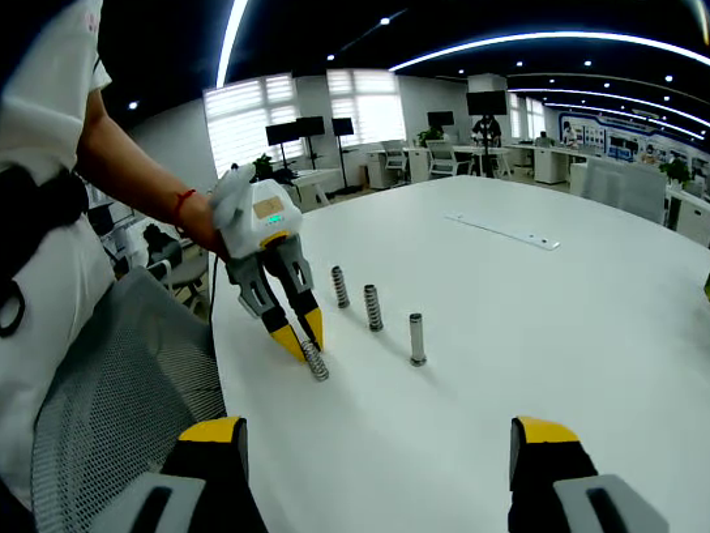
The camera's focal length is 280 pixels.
<question>Tell me how far into the scene pixel (414, 272) sits, measured from the camera. Report lengths in m. A rough figure will do.</question>
<answer>0.4 m</answer>
<question>Tell me how far into the scene pixel (337, 107) sits, measured from the camera. Report lengths in m. A rough figure will do.</question>
<answer>4.7 m</answer>
<question>Tell me how far into the scene pixel (413, 393) sits, measured from the camera. Report lengths in m. A rough figure will do.</question>
<answer>0.2 m</answer>
<question>Tell me how far into the scene pixel (276, 82) sits, measured from the camera. Report lengths in m. A rough figure will do.</question>
<answer>4.0 m</answer>
<question>Tell me how far into the scene pixel (462, 86) sits, measured from the camera. Report lengths in m. A rough figure will do.</question>
<answer>5.6 m</answer>
